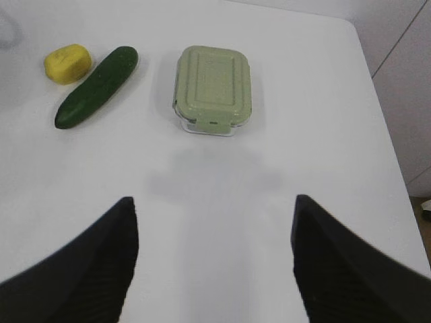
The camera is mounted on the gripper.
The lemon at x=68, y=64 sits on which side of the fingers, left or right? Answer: left
